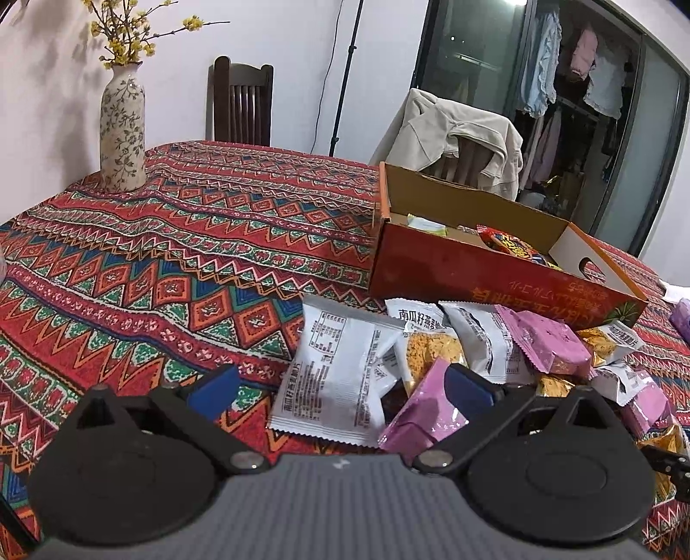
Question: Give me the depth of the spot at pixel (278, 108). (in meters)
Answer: approximately 1.197 m

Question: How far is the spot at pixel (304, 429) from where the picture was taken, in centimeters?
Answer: approximately 15.7 cm

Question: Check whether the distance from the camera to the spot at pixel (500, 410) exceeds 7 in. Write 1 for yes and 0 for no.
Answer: 0

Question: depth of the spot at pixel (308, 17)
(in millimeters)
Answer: approximately 1087 mm

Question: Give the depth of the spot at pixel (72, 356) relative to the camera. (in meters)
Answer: approximately 0.157 m

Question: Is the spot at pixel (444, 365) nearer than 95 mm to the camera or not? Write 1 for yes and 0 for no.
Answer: 0

